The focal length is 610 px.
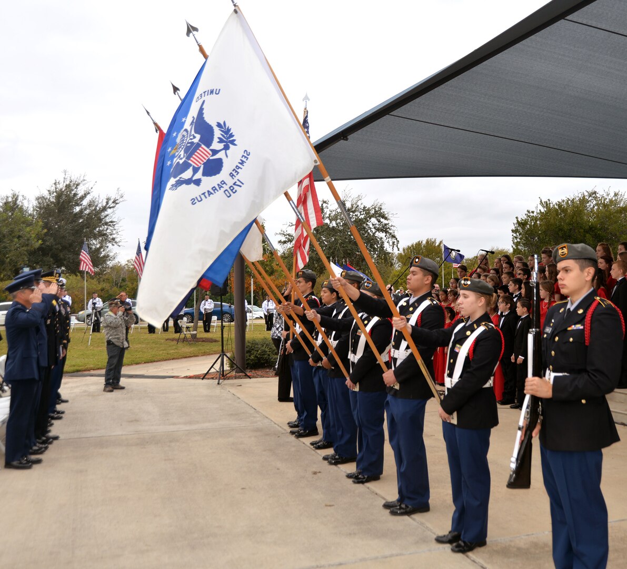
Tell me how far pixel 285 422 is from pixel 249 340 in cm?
684

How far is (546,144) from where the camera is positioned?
30.2 ft

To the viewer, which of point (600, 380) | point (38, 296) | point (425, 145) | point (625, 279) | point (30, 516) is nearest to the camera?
point (600, 380)

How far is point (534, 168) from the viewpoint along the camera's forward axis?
1077cm

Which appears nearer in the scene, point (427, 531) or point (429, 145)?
point (427, 531)

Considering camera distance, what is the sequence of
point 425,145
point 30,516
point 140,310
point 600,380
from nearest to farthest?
point 600,380 < point 140,310 < point 30,516 < point 425,145

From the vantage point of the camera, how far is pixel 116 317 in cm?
1177

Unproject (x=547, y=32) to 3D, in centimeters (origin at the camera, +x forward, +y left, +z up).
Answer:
(575, -219, 236)

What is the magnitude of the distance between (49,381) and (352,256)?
72.0ft

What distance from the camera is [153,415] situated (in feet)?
30.3

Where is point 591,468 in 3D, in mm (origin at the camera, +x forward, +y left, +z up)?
(3156, -1431, -945)

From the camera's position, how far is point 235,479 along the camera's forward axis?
586 centimetres

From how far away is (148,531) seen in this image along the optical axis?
4539mm

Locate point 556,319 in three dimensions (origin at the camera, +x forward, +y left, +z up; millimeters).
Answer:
(3367, -1333, -192)

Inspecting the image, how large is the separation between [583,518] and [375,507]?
2.16 m

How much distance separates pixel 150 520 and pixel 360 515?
1.63m

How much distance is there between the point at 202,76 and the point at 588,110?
17.2 ft

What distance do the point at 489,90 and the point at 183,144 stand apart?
436 cm

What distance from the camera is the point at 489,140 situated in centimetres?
927

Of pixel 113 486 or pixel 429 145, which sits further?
pixel 429 145

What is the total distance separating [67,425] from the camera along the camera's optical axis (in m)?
8.62

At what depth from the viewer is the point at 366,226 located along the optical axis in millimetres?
30031
